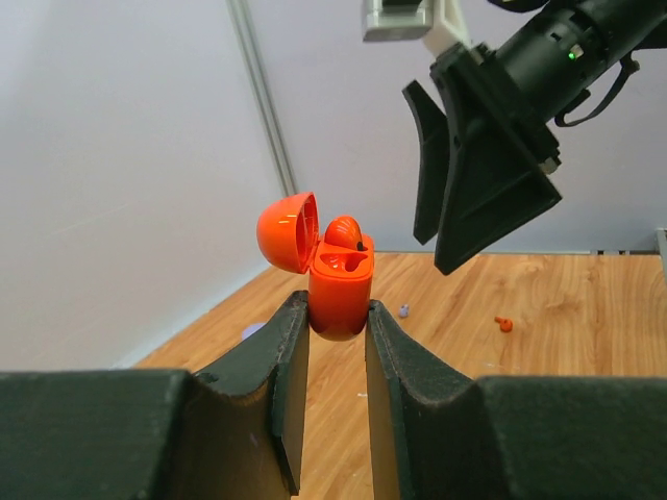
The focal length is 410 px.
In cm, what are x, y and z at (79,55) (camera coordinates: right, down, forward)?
(-39.8, -30.3, 61.4)

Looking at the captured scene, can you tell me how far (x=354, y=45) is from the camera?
2.584ft

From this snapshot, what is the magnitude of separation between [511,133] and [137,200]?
651 millimetres

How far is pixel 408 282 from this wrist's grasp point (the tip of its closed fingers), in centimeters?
56.4

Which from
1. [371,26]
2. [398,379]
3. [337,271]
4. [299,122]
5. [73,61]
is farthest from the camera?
[299,122]

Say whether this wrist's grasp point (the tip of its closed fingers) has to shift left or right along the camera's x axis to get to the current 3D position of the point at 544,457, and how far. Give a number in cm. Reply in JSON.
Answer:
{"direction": "right", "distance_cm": 1.6}

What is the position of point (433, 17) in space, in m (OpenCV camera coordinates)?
(0.055, -0.141, 0.240)

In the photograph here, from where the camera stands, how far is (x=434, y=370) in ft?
0.264

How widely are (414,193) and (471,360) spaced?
453 mm

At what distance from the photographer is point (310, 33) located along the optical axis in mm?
824

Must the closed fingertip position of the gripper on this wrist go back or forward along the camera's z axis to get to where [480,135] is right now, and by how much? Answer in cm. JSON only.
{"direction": "forward", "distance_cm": 7.7}

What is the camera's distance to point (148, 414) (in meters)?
0.033

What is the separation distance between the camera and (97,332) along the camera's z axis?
25.38 inches

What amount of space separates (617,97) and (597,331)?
1.245ft

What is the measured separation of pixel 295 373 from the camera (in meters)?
0.098

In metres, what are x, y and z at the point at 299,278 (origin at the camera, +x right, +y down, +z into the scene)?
(-0.081, 0.050, 0.824)

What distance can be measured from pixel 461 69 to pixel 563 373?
14.15 inches

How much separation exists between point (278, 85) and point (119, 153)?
0.396m

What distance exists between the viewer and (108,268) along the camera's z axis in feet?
2.161

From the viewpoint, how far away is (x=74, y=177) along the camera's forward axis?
61.3 cm

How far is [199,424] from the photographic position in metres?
0.043

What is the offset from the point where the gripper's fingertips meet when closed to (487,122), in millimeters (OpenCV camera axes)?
(81, -90, 72)

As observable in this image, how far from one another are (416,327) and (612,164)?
0.427 meters

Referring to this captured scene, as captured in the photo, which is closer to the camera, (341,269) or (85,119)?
(341,269)

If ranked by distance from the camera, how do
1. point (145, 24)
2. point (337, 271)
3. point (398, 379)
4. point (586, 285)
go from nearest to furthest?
1. point (398, 379)
2. point (337, 271)
3. point (586, 285)
4. point (145, 24)

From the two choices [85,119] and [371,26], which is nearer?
[371,26]

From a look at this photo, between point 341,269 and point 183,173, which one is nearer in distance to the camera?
point 341,269
